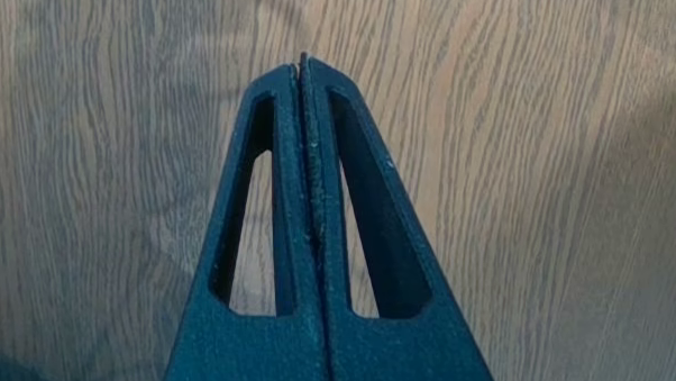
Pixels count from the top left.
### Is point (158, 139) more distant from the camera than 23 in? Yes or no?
no

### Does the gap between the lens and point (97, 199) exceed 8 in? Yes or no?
yes

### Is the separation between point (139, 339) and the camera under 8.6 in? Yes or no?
no

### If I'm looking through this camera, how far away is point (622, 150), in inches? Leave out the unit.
18.9

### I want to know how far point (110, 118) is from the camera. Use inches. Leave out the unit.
17.5

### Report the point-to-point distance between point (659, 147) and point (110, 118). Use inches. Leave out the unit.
13.6

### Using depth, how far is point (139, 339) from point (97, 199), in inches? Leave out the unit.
4.5

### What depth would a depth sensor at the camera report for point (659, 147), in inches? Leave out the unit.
18.9

